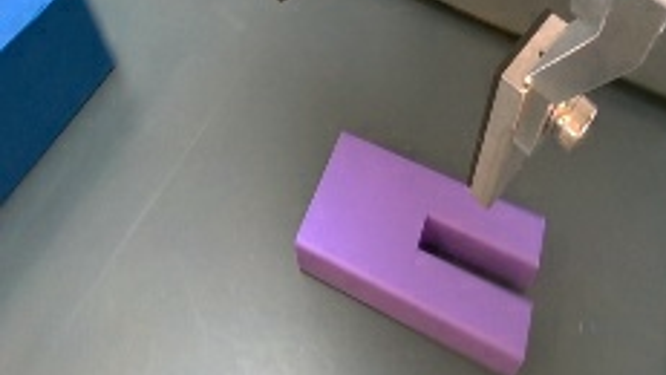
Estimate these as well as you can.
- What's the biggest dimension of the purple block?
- 10.0 cm.
